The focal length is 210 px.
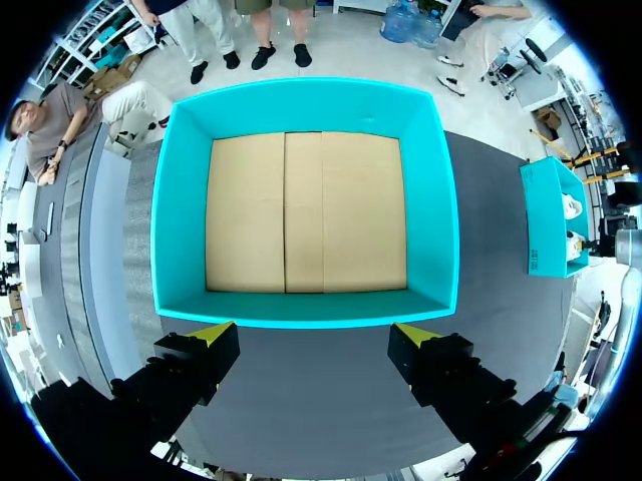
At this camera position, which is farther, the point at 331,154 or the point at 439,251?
the point at 331,154

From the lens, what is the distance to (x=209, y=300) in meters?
0.276

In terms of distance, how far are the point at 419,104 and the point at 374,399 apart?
54.1 cm

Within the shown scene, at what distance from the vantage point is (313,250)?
0.341 meters

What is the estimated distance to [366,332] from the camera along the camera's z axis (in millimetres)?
346

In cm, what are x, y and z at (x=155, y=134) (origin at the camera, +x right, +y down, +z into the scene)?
(-38.4, -26.2, 34.0)

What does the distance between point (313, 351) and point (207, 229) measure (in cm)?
28.5

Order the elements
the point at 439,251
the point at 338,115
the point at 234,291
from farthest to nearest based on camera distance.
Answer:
the point at 234,291 → the point at 338,115 → the point at 439,251

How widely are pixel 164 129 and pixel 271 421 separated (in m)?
0.708

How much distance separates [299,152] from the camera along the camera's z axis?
1.119ft

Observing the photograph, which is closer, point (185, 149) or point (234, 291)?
point (185, 149)

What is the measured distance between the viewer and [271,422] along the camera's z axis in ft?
1.121

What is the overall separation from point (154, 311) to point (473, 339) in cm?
71.0

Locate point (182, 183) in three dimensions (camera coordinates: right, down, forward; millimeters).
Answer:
(-199, -90, 256)

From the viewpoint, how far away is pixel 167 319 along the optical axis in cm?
33.8

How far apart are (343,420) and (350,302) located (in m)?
0.313

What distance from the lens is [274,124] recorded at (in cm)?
31.3

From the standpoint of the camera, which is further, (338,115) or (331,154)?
(331,154)

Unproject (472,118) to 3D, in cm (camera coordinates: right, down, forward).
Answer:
(39.5, -32.3, 35.7)

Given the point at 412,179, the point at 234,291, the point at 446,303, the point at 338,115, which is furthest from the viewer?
the point at 234,291

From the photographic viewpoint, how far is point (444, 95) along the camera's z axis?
14.06 inches

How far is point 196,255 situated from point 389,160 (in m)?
0.370

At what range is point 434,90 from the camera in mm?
358
